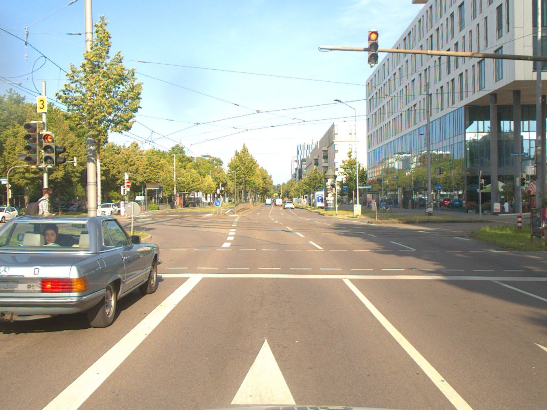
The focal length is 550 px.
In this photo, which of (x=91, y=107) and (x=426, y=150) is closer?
(x=91, y=107)

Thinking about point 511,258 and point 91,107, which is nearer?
point 511,258

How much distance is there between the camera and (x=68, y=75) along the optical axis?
1782 centimetres

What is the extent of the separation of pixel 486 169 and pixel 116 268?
56.1 m

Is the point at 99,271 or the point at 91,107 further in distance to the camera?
the point at 91,107

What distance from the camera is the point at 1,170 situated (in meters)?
63.3

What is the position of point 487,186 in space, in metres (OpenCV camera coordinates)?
(20.79, -1.73, 53.46)

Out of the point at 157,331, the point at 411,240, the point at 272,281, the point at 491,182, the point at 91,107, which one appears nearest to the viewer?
the point at 157,331

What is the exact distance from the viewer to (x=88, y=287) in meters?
5.89

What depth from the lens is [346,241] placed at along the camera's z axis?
20637mm

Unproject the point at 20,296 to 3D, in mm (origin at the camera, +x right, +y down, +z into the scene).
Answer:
(-2757, 949, 6047)

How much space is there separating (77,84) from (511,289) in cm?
1452

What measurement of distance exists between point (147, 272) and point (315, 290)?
295 cm

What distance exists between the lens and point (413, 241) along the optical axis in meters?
20.0

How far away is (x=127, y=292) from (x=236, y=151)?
6779 centimetres

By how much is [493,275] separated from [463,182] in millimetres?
49310

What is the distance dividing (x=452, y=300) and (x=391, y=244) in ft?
33.4

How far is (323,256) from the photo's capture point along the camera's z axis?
49.8ft

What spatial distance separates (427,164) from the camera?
5123cm

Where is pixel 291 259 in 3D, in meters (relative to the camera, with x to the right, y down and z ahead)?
(0.47, 1.37, 14.64)

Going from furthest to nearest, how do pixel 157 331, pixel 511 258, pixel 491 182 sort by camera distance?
pixel 491 182 > pixel 511 258 > pixel 157 331

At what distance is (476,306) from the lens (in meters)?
8.27

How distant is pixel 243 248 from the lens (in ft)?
58.1
